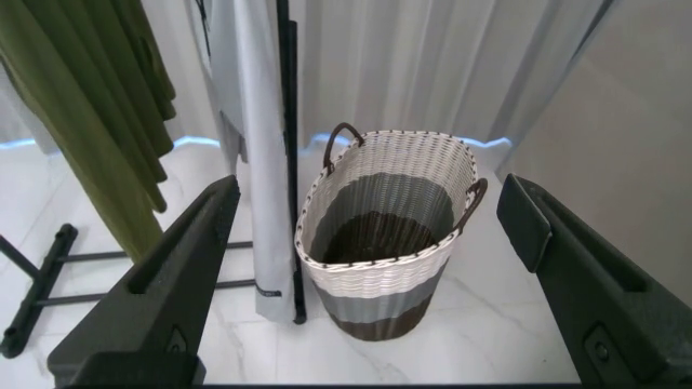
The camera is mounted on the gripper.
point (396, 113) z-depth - 151 centimeters
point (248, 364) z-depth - 92 centimeters
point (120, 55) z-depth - 61 centimeters
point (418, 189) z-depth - 105 centimeters
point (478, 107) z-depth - 153 centimeters
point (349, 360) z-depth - 96 centimeters
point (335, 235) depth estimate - 102 centimeters
